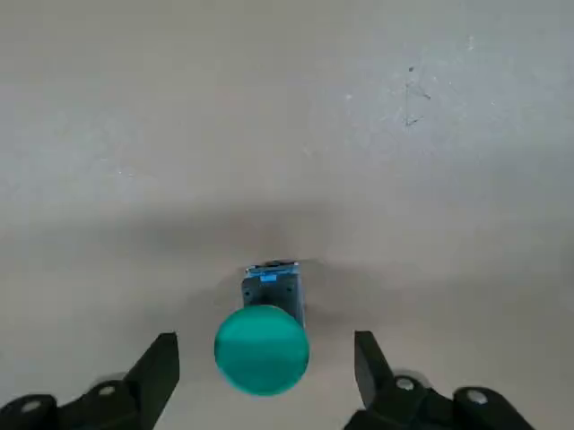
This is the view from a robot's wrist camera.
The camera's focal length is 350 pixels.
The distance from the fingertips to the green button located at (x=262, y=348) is 2.0 centimetres.
